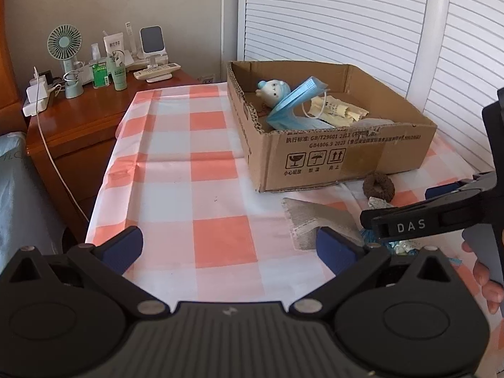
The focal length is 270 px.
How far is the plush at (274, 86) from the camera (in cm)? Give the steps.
Physical span ≈ 4.3 cm
Edges: (261, 99), (282, 80)
Span in the image = sqrt((282 - 261)^2 + (99 - 80)^2) = 28 px
Depth = focal length * physical span / span in the image = 270 * 4.3 / 28 = 41.5 cm
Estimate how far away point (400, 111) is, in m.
0.344
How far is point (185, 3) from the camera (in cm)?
86.8
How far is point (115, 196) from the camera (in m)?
0.284
